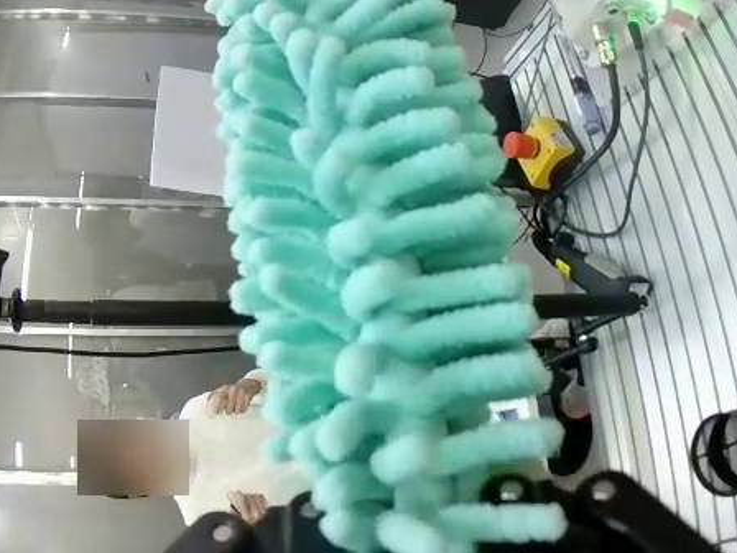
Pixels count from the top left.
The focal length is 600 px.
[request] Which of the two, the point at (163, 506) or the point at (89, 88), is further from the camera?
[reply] the point at (89, 88)
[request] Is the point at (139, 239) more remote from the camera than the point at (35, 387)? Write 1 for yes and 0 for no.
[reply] 1
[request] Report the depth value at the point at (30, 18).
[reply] ~8.5 feet
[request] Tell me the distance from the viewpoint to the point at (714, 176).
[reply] ~1.9 feet
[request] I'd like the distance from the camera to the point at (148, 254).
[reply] ~8.3 feet
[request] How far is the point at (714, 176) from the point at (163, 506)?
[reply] ~7.4 feet
